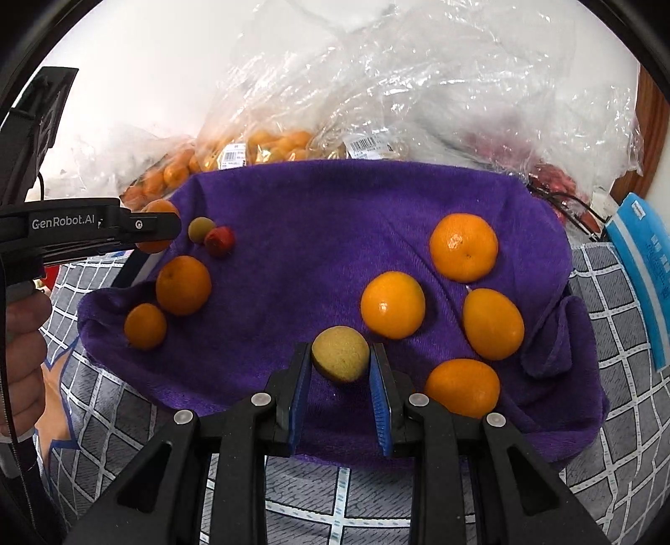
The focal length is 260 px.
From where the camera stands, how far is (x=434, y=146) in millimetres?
206

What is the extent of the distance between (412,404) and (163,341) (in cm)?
15.9

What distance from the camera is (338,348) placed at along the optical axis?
0.11 m

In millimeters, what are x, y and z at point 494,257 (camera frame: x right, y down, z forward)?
(90, -16, 130)

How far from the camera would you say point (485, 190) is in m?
0.17

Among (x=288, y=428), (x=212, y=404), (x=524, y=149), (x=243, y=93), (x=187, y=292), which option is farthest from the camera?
(x=243, y=93)

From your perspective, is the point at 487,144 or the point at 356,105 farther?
the point at 356,105

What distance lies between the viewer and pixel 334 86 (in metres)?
0.21

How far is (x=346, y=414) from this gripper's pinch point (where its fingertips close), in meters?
0.03

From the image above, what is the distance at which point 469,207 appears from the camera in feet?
0.60

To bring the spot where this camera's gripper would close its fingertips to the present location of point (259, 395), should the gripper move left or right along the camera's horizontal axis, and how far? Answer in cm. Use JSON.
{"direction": "left", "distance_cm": 2.8}

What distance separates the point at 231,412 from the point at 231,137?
31.4 cm

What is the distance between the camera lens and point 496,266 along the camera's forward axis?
155 millimetres

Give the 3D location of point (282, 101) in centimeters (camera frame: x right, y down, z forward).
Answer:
(-6.4, -20.6, 23.2)

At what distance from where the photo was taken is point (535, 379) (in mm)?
102

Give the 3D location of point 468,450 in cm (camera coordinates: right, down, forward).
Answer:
(4.0, 5.2, 6.1)

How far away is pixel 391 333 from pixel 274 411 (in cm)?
7.1

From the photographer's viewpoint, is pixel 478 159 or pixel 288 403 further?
pixel 478 159

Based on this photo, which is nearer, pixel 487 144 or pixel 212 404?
pixel 212 404

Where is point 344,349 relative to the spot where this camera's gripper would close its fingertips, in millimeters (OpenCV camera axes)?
(1, -10, -23)

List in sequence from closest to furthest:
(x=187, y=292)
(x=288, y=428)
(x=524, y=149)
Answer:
(x=288, y=428) < (x=187, y=292) < (x=524, y=149)

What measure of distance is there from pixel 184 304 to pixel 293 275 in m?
0.08

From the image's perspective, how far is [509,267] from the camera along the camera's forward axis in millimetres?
152

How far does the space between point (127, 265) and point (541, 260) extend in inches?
12.34

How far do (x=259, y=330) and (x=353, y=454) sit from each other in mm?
93

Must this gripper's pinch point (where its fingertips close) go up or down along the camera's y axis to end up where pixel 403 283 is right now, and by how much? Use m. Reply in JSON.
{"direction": "up", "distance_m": 0.037}

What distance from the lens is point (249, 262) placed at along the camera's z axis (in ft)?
0.60
